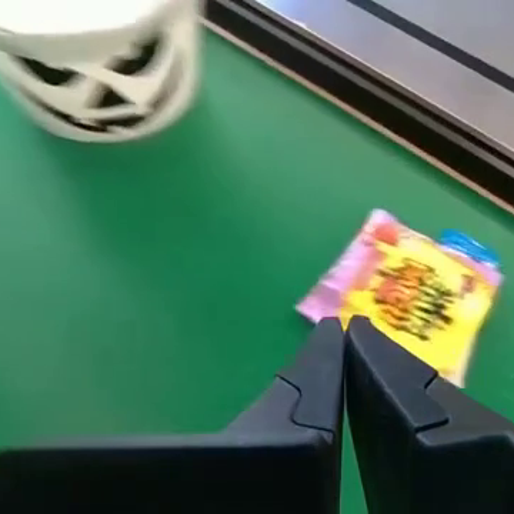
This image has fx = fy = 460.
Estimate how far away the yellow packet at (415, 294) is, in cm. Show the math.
Physical span: about 7.8 cm
Edge pixels: (338, 260), (481, 324)
Span in pixels = sqrt((481 - 338)^2 + (324 - 260)^2) = 157 px
Distance = focal length * physical span / span in pixels = 460 * 7.8 / 157 = 22.9 cm
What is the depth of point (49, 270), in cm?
23.5
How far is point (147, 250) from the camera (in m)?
0.25
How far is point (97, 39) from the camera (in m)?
0.20
